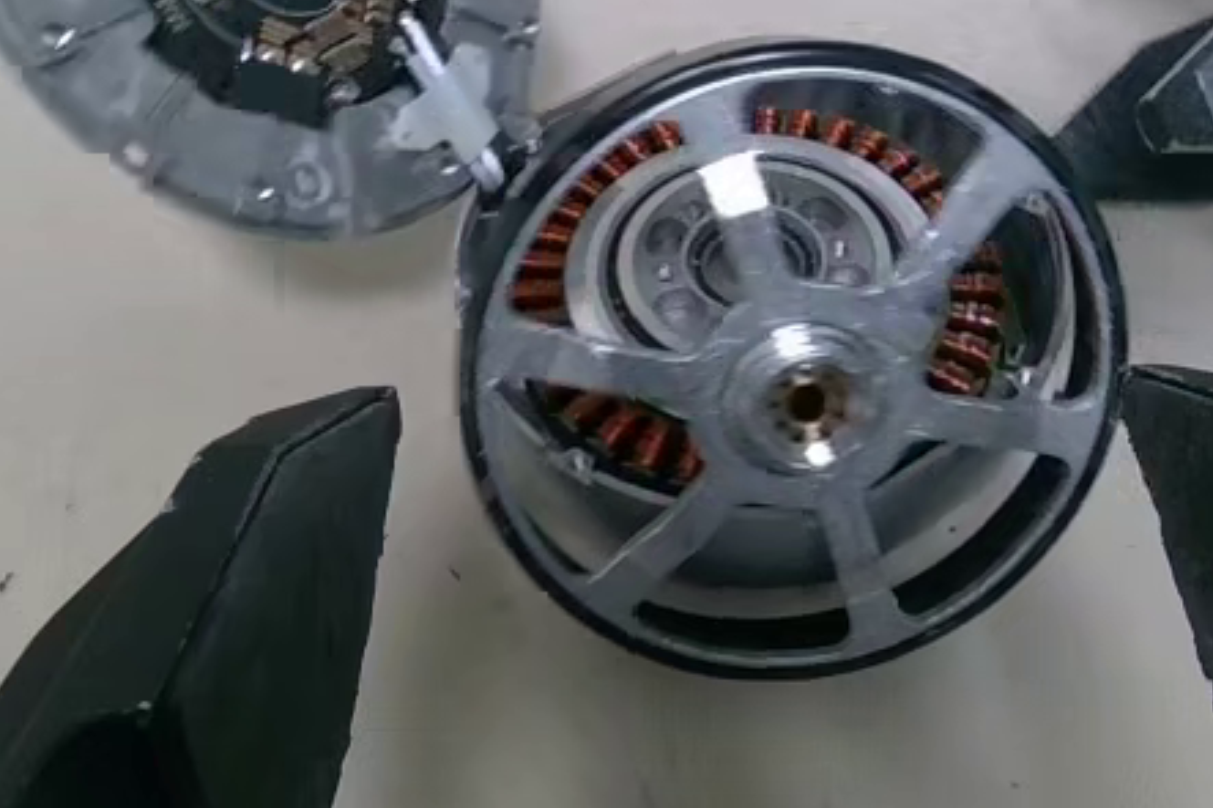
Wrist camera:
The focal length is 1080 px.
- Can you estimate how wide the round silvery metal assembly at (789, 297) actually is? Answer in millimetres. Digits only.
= 73
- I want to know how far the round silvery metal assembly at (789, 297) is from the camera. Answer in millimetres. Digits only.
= 113
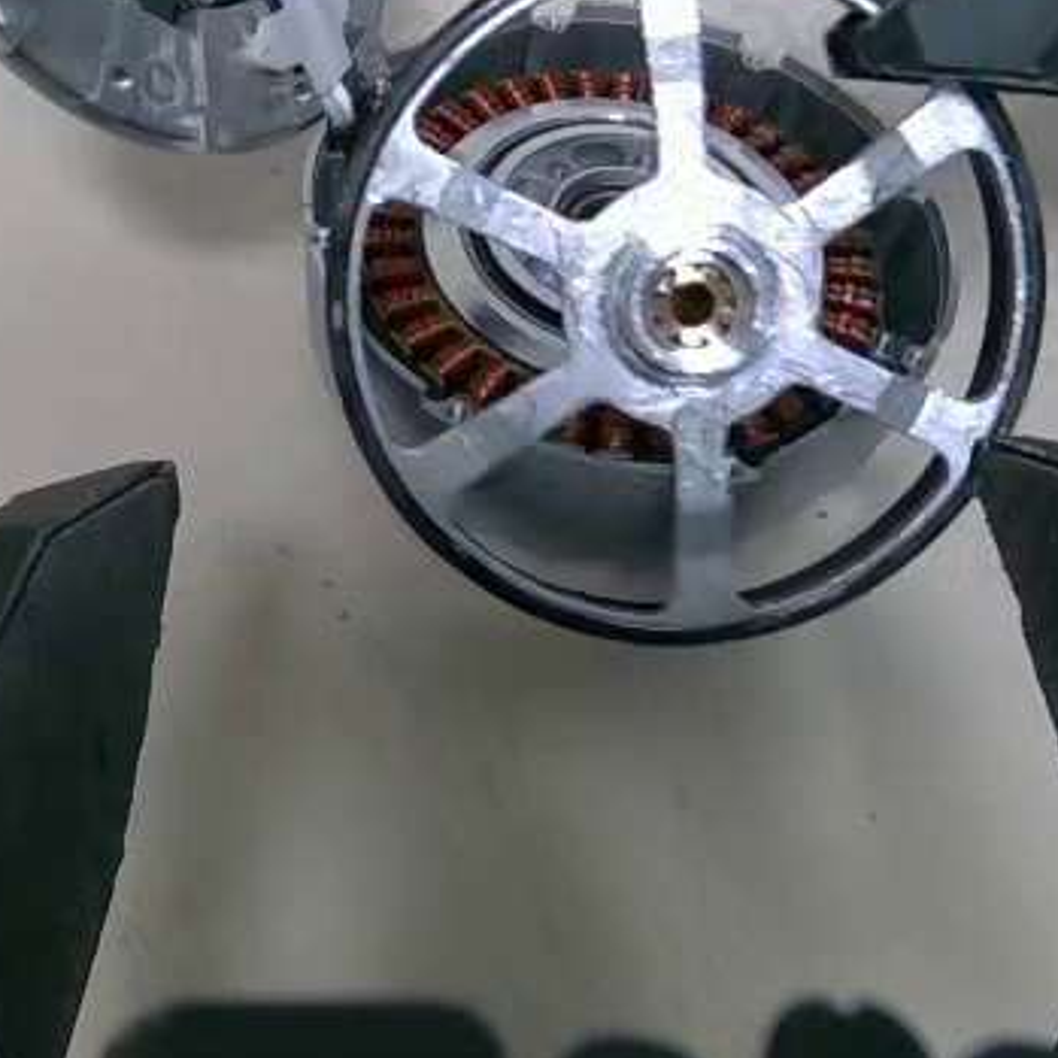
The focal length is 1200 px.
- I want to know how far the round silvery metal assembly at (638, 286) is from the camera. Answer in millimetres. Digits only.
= 126
